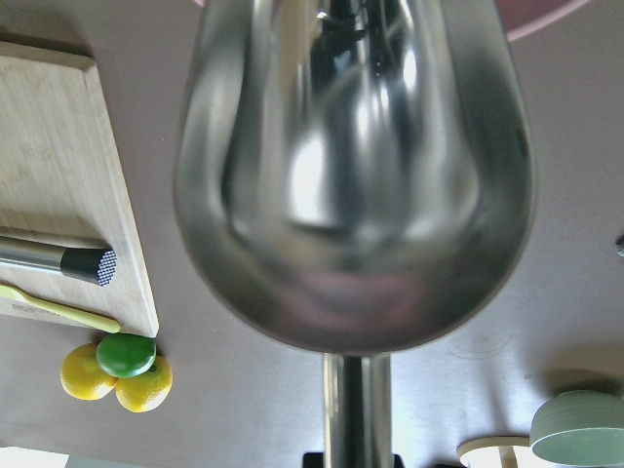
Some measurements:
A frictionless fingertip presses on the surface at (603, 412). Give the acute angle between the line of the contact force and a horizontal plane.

About 20°.

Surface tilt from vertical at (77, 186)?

About 89°.

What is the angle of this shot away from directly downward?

About 48°.

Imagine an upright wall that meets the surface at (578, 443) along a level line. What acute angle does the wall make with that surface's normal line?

About 41°.

